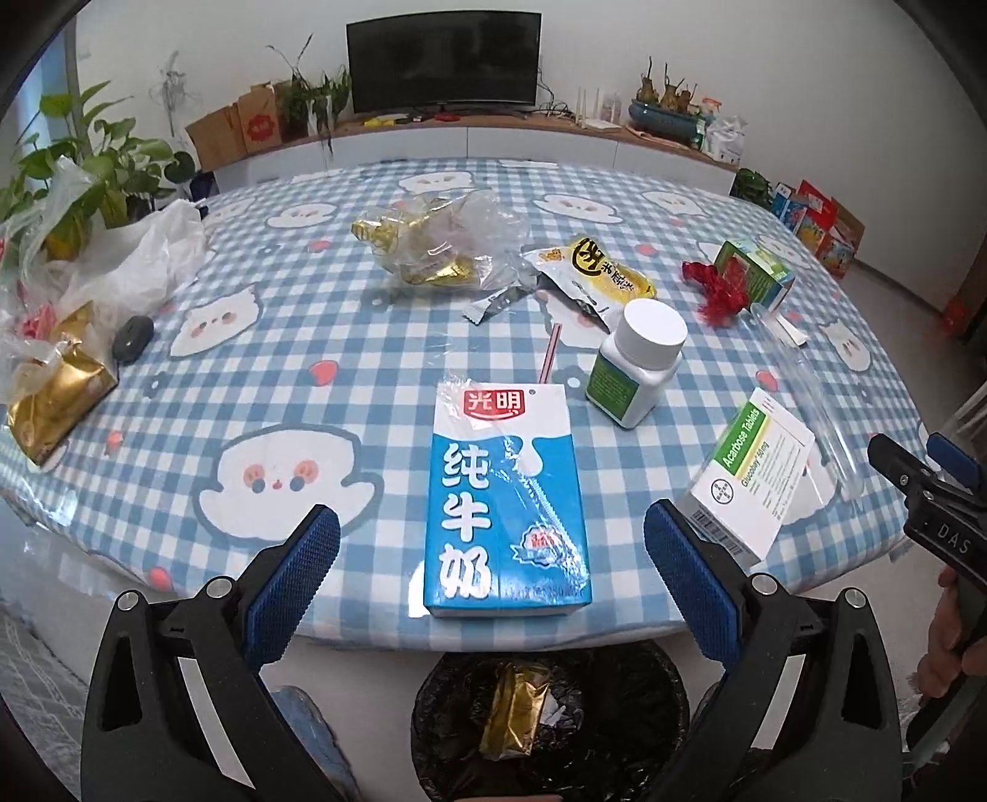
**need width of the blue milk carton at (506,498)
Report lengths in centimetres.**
6.5 centimetres.

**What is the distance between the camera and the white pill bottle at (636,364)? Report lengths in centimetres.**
18.9 centimetres.

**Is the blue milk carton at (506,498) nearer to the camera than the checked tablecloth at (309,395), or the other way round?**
The blue milk carton.

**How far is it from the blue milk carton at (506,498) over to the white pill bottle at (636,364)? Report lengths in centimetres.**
9.9 centimetres.

